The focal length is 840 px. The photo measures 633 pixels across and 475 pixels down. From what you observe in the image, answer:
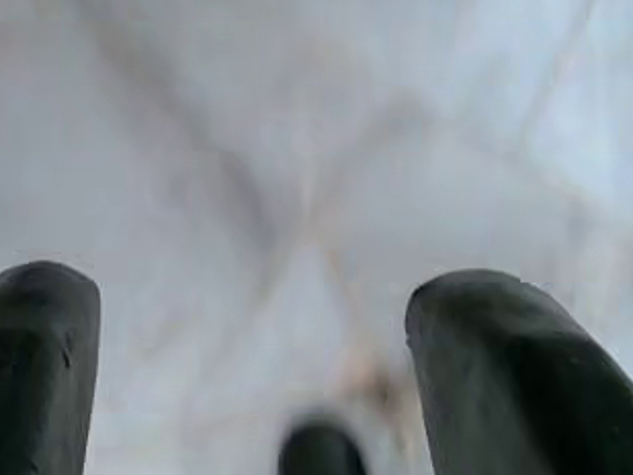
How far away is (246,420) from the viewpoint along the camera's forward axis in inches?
25.88

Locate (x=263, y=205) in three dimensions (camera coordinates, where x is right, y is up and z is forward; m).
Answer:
(-0.044, 0.026, 0.687)

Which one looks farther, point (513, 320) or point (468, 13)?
point (468, 13)

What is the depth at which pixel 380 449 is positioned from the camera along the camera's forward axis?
66.2cm

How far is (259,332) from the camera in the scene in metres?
0.669

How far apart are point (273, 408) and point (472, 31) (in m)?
0.356

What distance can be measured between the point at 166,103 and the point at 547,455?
65.6cm

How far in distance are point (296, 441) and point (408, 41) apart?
344mm

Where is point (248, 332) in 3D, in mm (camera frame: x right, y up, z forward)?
(-55, -77, 669)

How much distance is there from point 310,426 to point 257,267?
0.133 metres

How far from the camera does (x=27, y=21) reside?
0.710 m

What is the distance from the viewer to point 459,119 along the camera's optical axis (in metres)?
0.714

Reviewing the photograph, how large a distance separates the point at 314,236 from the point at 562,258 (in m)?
0.199

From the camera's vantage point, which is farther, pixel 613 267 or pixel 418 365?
pixel 613 267

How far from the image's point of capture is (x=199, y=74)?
2.311 ft

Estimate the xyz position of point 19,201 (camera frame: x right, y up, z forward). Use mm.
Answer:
(-246, 30, 671)

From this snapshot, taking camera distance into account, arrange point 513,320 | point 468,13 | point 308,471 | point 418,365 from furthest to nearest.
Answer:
point 468,13 → point 308,471 → point 418,365 → point 513,320

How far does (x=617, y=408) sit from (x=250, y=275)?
611mm

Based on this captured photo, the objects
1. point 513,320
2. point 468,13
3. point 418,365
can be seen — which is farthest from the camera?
point 468,13

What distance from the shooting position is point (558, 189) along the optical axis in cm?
71.3

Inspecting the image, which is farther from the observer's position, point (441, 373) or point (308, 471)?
point (308, 471)

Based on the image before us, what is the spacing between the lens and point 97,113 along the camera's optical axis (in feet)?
2.267

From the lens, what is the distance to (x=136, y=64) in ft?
2.307
